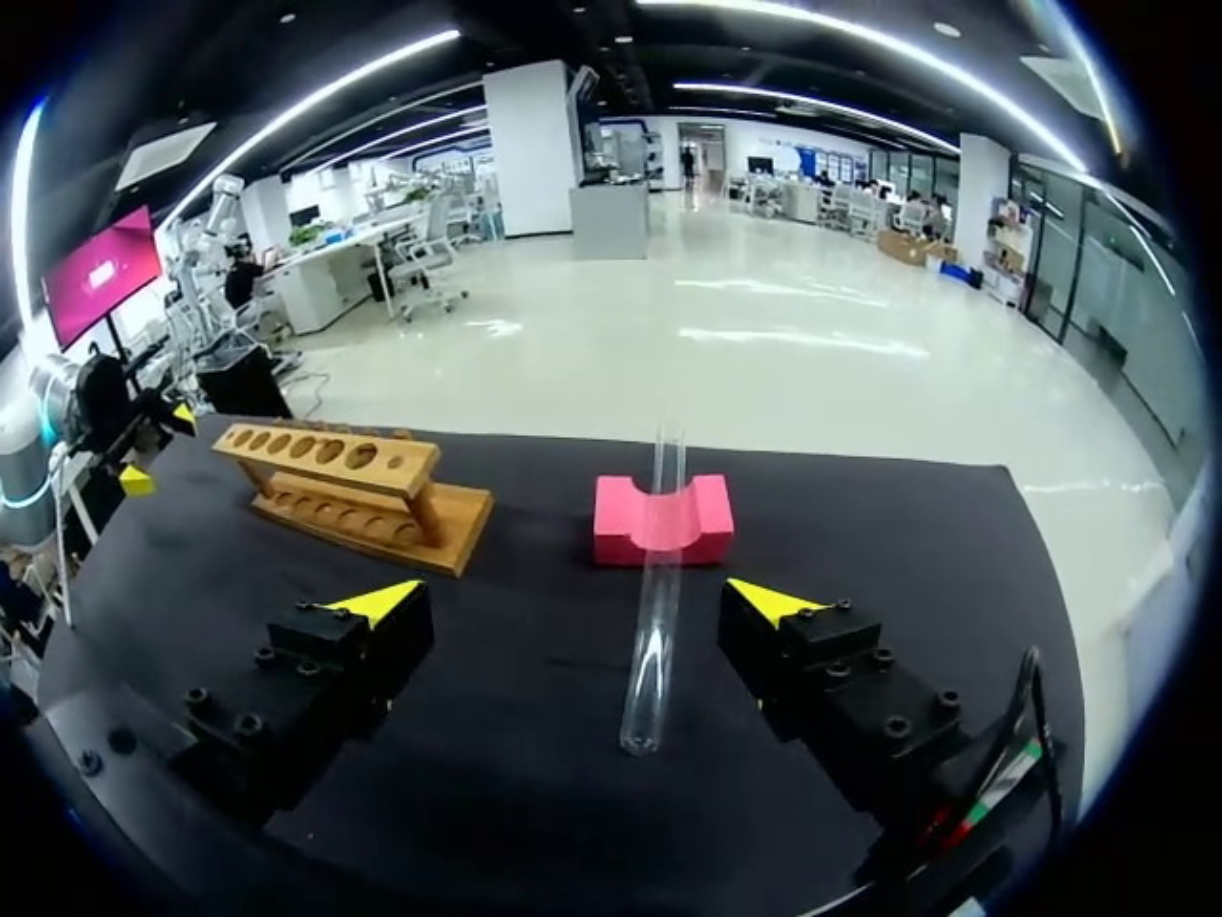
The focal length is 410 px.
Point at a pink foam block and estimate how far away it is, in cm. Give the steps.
Position in the image: (690, 520)
Opposite edges: (594, 520), (732, 520)
Apparent size = 732 − 594 = 138 px
Real size ≈ 7.9 cm
Depth = focal length × real size ÷ apparent size = 410 × 7.9 ÷ 138 = 23.5 cm
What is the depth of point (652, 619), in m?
0.211
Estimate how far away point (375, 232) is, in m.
2.764
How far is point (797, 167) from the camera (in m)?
4.826
